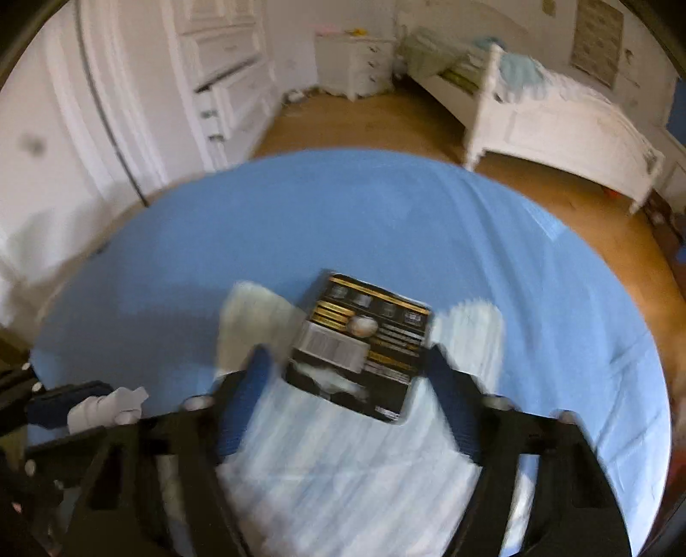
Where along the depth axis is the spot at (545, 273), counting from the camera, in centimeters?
15.2 centimeters.
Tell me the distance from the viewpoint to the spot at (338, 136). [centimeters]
145.5 centimeters.
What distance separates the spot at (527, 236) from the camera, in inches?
6.6 inches.
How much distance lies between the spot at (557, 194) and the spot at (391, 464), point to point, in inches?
69.2 inches.
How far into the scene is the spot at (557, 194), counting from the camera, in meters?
1.147 meters.
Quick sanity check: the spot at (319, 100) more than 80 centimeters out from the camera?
Yep.
